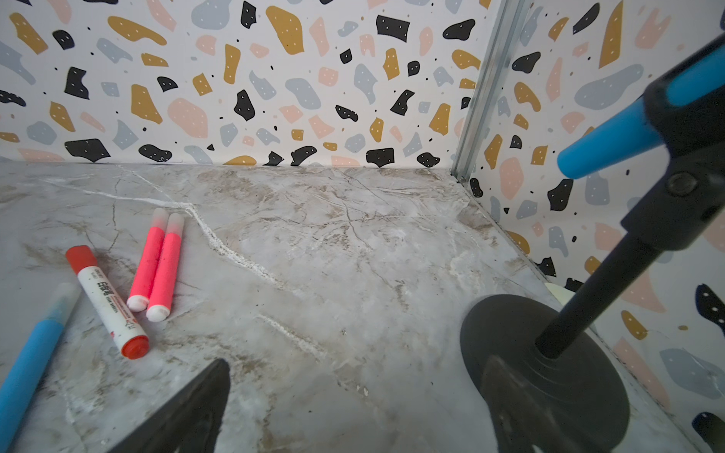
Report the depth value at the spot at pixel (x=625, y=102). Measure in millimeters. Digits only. 269
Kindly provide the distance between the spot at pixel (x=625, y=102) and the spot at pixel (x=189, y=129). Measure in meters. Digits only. 0.584
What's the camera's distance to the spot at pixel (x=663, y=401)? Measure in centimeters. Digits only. 24.4
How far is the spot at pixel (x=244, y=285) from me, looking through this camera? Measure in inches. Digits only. 9.7
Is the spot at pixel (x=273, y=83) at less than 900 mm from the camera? yep
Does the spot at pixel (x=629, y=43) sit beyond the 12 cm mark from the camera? yep
